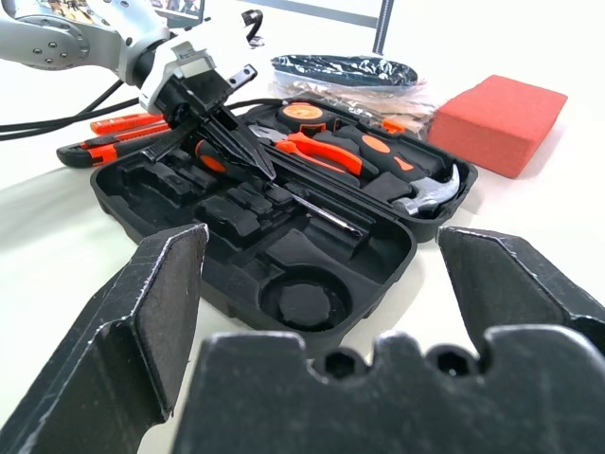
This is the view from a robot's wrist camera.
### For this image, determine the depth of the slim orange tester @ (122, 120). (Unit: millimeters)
Approximately 413 mm.

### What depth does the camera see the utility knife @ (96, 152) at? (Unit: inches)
Approximately 13.6 in.

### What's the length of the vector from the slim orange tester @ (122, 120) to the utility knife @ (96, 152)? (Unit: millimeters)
Approximately 84 mm.

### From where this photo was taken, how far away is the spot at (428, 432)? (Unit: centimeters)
Approximately 4.0 cm.

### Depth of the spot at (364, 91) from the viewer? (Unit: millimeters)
Approximately 514 mm.

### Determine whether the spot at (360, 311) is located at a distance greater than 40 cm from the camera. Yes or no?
No.

